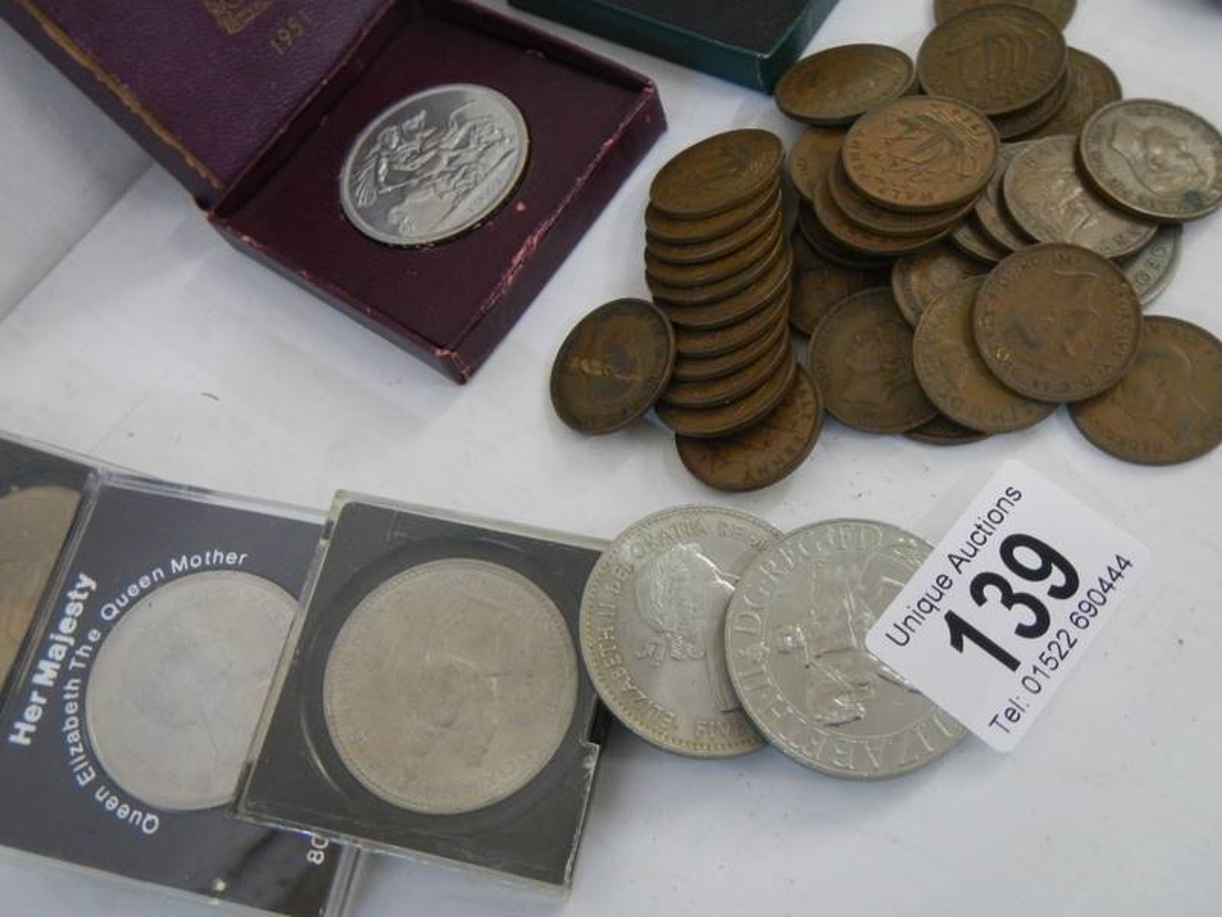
Along the camera's viewing axis, the silver crown coin with queen profile @ (672, 628) is 221 mm out.
Along the camera's viewing axis, the black plastic coin holder @ (309, 745) is 224 mm out.
The depth of the tarnished bronze coin @ (1057, 323) is 233 mm.
In camera coordinates, the silver coin with portrait @ (451, 686) has a depth of 225 mm.
From the lens, pixel (269, 749) is about 224 mm away.
